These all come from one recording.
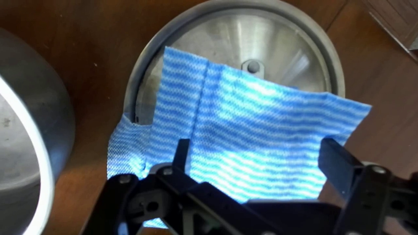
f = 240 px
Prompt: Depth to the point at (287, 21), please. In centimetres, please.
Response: 18.8

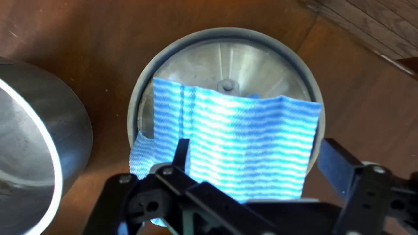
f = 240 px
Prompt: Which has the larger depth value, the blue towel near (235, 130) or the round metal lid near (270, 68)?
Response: round metal lid

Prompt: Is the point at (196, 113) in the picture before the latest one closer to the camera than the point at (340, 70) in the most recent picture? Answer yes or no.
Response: Yes.

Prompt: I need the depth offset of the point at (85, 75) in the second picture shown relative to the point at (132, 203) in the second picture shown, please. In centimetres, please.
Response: 12.8

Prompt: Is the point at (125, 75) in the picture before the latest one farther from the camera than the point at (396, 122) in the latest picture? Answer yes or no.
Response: No.

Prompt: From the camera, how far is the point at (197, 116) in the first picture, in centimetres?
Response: 16.7

